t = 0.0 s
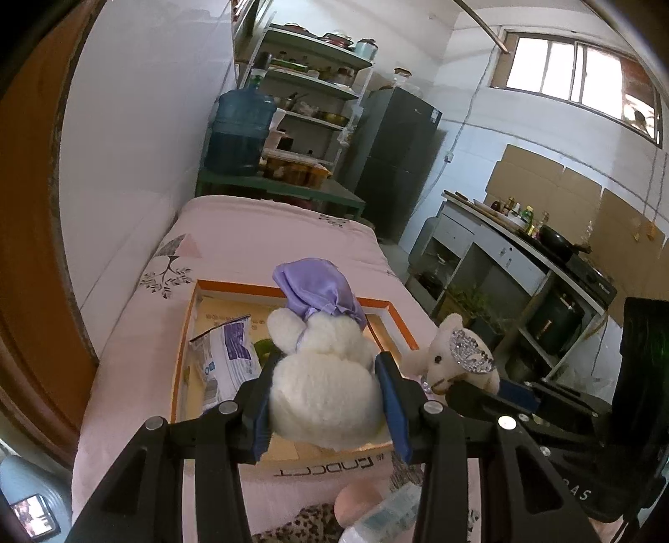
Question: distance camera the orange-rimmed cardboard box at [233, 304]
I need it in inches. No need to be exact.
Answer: 13

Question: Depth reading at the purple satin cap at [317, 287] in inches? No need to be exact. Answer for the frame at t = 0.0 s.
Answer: 5

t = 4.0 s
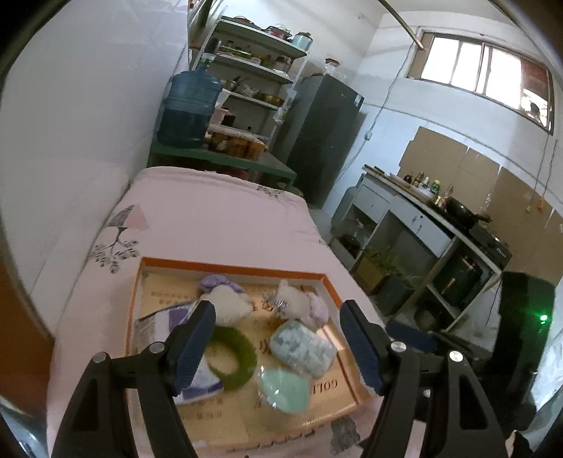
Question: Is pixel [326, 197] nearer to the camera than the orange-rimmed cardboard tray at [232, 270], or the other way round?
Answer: orange-rimmed cardboard tray at [232, 270]

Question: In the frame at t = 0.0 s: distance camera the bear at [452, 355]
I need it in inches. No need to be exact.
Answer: 5

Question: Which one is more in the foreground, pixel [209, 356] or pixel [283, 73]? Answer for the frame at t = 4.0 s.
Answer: pixel [209, 356]

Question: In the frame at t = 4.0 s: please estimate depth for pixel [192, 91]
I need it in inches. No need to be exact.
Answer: 30

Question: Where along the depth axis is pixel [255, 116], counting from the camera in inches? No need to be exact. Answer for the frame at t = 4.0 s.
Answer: 80

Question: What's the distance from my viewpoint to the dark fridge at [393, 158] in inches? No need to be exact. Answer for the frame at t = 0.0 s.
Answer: 81

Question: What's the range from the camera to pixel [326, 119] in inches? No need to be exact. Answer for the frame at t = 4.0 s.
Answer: 76

